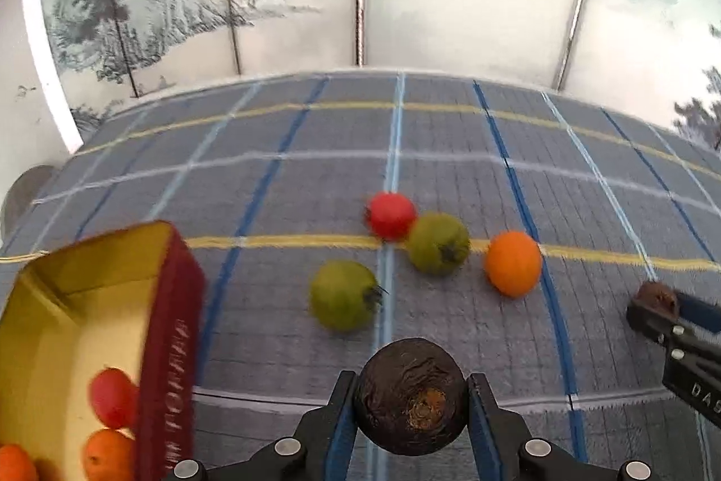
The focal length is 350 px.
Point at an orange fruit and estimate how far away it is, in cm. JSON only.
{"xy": [514, 262], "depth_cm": 18.4}
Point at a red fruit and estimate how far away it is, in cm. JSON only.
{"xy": [388, 214], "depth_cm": 20.6}
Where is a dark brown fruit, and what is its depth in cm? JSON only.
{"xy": [657, 295], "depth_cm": 18.6}
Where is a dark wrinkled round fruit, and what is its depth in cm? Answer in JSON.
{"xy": [410, 399], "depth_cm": 10.1}
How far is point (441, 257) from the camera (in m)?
0.188
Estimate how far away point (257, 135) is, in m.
0.303
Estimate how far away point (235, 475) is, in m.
0.066
